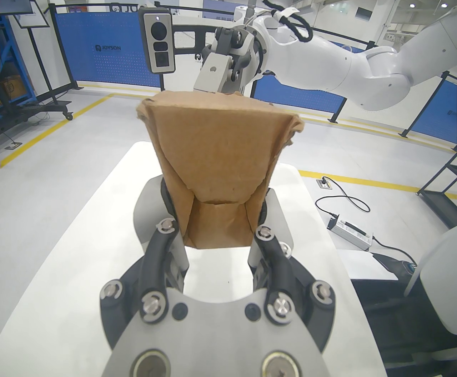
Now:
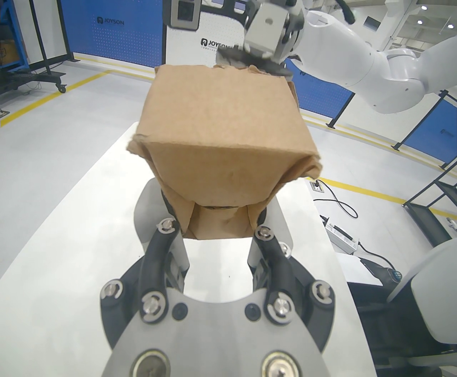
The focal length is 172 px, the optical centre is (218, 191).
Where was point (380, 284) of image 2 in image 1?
[395, 278]
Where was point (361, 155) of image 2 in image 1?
[368, 147]
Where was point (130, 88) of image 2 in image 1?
[132, 109]
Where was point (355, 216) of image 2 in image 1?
[367, 210]
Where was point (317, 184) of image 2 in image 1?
[324, 181]
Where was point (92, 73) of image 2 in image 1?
[96, 98]
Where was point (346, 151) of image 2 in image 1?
[351, 144]
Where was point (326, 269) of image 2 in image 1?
[328, 269]
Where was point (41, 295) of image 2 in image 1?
[59, 310]
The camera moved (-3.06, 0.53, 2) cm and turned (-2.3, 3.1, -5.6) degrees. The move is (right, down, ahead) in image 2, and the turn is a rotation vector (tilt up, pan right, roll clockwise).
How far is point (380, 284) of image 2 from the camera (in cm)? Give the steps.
Same point in image 1: (395, 278)
Lens distortion: too large to triangulate
Depth: about 62.4 cm
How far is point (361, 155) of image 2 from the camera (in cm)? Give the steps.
Same point in image 1: (368, 147)
Lens distortion: too large to triangulate
Depth: about 235.2 cm
